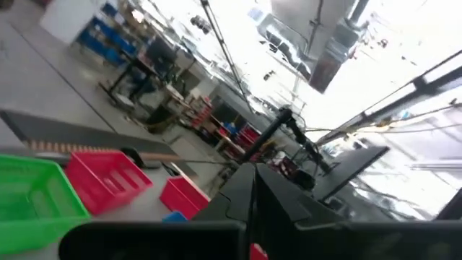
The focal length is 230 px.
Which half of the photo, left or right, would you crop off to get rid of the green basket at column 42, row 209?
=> left
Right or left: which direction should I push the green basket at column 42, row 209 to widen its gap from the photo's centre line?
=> left
